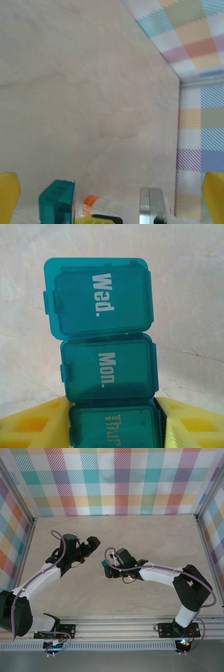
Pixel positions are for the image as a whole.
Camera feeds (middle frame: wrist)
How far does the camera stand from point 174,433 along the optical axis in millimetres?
60

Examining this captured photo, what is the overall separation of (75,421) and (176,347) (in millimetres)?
105

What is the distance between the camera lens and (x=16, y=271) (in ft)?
0.87

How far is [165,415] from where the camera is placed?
0.07m

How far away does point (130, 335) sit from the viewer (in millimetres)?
76

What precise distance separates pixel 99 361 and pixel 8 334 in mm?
229

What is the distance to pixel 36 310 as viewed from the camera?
23.5 centimetres

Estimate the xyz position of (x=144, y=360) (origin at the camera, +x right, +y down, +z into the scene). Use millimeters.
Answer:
(13, 10, 75)

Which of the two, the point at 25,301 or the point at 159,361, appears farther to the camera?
the point at 25,301

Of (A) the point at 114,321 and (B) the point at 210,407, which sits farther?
(B) the point at 210,407

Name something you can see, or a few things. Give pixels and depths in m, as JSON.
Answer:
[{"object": "containers", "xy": [104, 364], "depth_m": 0.076}]

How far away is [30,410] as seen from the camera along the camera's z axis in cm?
7.3

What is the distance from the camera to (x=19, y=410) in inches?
9.03

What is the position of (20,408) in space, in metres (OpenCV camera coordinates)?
(-0.115, 0.091, 0.229)

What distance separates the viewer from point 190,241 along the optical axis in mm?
156

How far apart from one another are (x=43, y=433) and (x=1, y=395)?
0.24m

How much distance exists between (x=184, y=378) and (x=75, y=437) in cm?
10.1

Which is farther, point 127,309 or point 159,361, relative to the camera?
point 159,361
